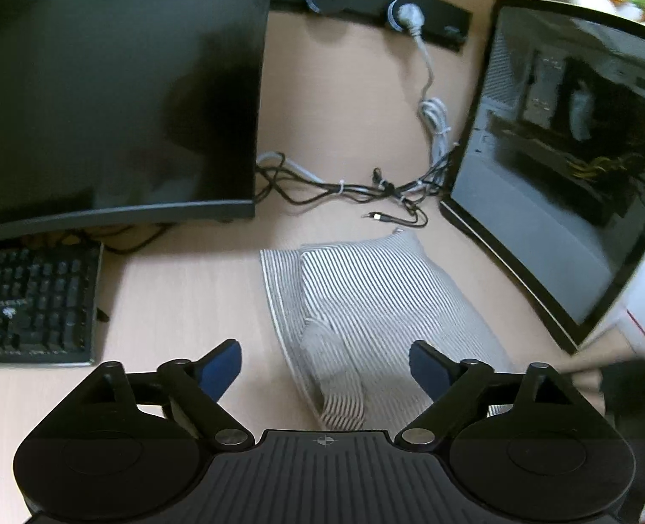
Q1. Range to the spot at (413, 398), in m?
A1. The distance from the camera to the spot at (413, 398) is 0.239 metres.

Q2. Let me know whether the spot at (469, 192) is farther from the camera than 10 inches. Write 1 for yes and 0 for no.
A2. 1

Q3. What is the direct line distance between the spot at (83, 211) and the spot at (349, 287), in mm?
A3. The direct distance between the spot at (83, 211) and the spot at (349, 287) works out to 265 millimetres.

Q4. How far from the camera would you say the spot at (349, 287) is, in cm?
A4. The spot at (349, 287) sits 31.7 centimetres from the camera.

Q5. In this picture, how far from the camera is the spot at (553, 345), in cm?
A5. Measured from the camera, the spot at (553, 345) is 33.4 centimetres away.

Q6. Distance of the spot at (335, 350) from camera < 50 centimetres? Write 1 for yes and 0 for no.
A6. 1

